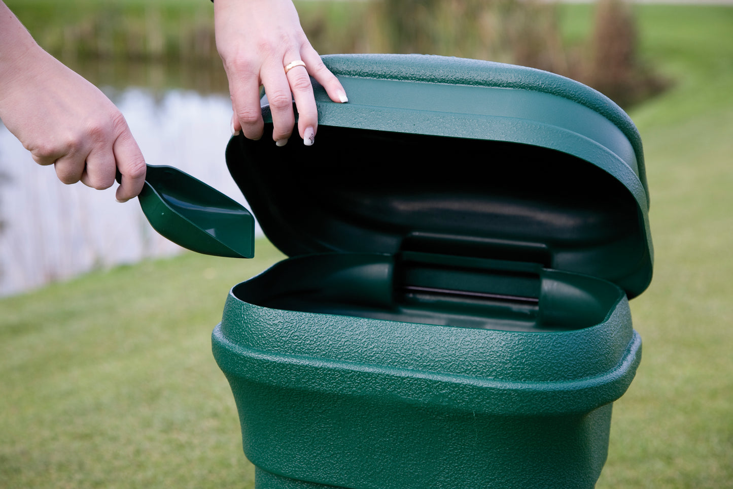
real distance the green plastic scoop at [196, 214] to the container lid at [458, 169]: 254 millimetres.
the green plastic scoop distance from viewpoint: 793 millimetres.
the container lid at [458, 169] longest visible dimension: 377 millimetres.
